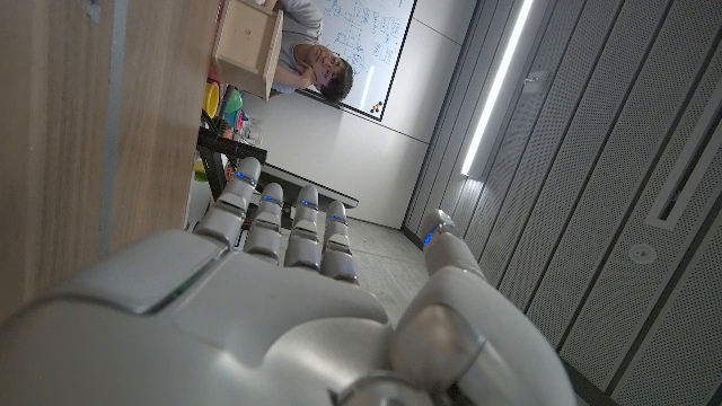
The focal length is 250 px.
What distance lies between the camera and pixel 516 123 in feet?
5.31

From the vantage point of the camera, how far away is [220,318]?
0.180ft

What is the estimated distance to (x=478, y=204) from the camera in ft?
5.85

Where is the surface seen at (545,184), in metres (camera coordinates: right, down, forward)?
(1.044, -0.126, 1.380)

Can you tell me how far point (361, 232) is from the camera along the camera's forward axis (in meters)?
2.22

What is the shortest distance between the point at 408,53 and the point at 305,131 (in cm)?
108.7

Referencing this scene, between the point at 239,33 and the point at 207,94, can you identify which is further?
the point at 207,94

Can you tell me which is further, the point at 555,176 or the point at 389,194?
the point at 389,194

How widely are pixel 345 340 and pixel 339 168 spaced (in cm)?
230.8

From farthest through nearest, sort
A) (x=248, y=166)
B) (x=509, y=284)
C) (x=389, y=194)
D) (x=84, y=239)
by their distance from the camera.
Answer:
(x=389, y=194) > (x=509, y=284) > (x=84, y=239) > (x=248, y=166)

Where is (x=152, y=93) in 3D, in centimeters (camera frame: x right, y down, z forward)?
(-24.8, -13.1, 30.5)

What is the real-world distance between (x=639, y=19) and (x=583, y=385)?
4.974ft

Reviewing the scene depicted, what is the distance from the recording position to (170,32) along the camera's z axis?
315 mm

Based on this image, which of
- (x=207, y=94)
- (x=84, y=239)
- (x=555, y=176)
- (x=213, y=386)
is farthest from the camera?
(x=555, y=176)

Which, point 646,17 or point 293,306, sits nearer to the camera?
point 293,306

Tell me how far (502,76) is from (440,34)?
841 mm

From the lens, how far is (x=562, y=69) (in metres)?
1.41

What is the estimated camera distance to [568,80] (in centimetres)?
136.3

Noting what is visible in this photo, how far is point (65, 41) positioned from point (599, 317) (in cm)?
162.3

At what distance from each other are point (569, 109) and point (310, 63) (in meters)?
1.37

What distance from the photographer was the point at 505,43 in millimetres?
1817

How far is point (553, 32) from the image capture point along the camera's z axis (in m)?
1.49

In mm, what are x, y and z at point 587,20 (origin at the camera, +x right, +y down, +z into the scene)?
(1228, -925, 1330)
